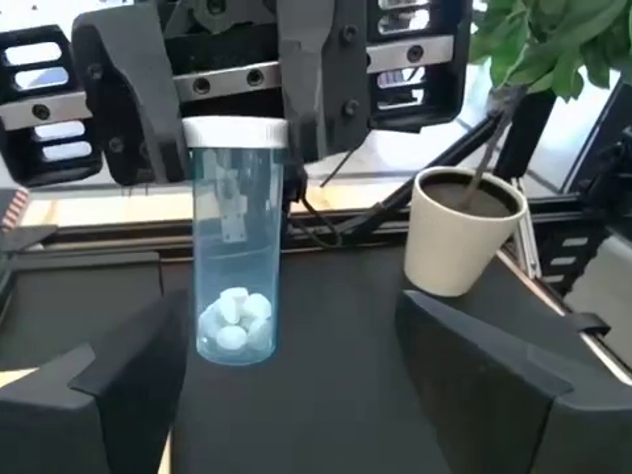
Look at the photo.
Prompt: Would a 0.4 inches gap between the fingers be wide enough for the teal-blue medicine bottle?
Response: no

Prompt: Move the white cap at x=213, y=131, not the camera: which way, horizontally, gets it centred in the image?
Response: right

